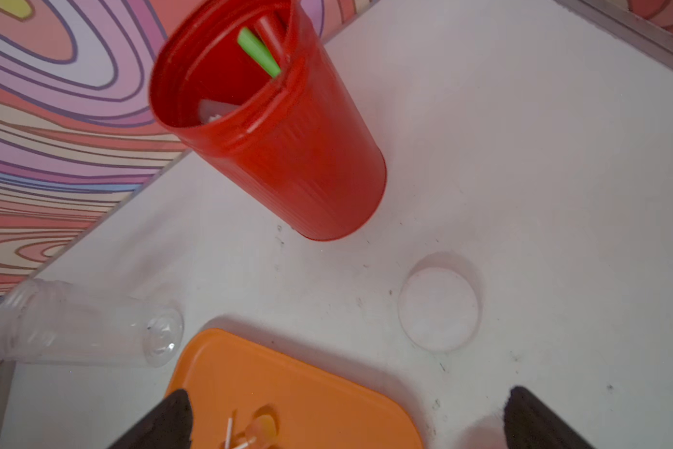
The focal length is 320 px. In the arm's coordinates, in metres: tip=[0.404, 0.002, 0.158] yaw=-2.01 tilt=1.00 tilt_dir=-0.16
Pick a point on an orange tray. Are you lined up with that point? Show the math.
Orange tray: at (349, 444)
Going straight down, the gripper lands at: (436, 405)
Offset right in the image ≈ -0.060 m
Offset up in the image ≈ -0.022 m
Image right, in the arm's axes = (cos(yaw), sin(yaw)) = (cos(-2.01), sin(-2.01)) = (-0.425, -0.905)
Image up, in the arm's axes = (-sin(yaw), cos(yaw)) = (0.905, -0.425)
Move = offset right * image right + offset up * image up = -0.060 * (-0.425, -0.905) + (-0.022) * (0.905, -0.425) = (0.006, 0.064) m
Target = tip + move = (0.404, 0.002) + (0.006, 0.064) = (0.410, 0.066) m
Length of the move = sqrt(0.006^2 + 0.064^2) = 0.064 m
Lined up (within 0.02 m)? 0.064 >= 0.02, so no
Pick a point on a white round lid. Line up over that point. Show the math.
White round lid: at (439, 305)
Going straight down, the gripper lands at: (436, 405)
Offset right in the image ≈ 0.010 m
Offset up in the image ≈ 0.058 m
Image right, in the arm's axes = (cos(yaw), sin(yaw)) = (cos(-2.01), sin(-2.01)) = (-0.425, -0.905)
Image up, in the arm's axes = (-sin(yaw), cos(yaw)) = (0.905, -0.425)
Move = offset right * image right + offset up * image up = 0.010 * (-0.425, -0.905) + 0.058 * (0.905, -0.425) = (0.048, -0.034) m
Target = tip + move = (0.404, 0.002) + (0.048, -0.034) = (0.452, -0.032) m
Length of the move = sqrt(0.048^2 + (-0.034)^2) = 0.059 m
Lined up before moving (within 0.02 m)? 0.059 >= 0.02, so no
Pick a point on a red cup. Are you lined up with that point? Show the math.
Red cup: at (294, 146)
Going straight down, the gripper lands at: (436, 405)
Offset right in the image ≈ -0.049 m
Offset up in the image ≈ 0.126 m
Image right, in the arm's axes = (cos(yaw), sin(yaw)) = (cos(-2.01), sin(-2.01)) = (-0.425, -0.905)
Image up, in the arm's axes = (-sin(yaw), cos(yaw)) = (0.905, -0.425)
Move = offset right * image right + offset up * image up = -0.049 * (-0.425, -0.905) + 0.126 * (0.905, -0.425) = (0.135, -0.009) m
Target = tip + move = (0.404, 0.002) + (0.135, -0.009) = (0.539, -0.007) m
Length of the move = sqrt(0.135^2 + (-0.009)^2) = 0.135 m
Lined up (within 0.02 m)? 0.135 >= 0.02, so no
